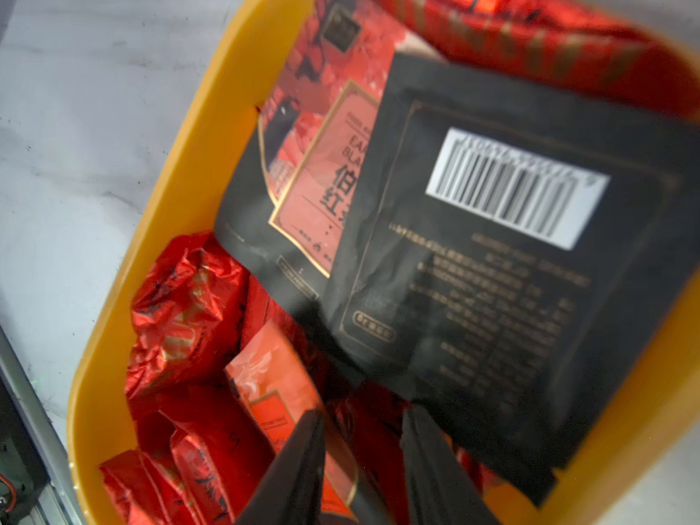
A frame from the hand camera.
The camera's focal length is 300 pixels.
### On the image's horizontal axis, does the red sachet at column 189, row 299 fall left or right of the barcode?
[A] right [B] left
B

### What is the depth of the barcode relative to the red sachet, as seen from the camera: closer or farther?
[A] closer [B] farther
A

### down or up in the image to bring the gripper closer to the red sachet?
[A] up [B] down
A

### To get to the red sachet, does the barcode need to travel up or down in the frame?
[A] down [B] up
A

